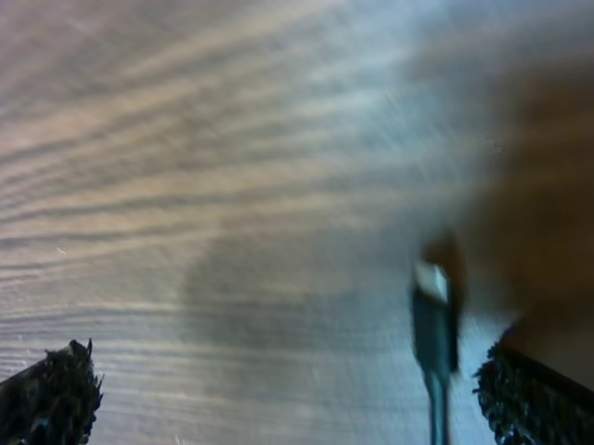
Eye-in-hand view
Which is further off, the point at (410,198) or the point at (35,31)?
The point at (35,31)
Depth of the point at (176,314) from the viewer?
0.129 metres
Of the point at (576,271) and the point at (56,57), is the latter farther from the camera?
Yes
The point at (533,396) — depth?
0.080 metres
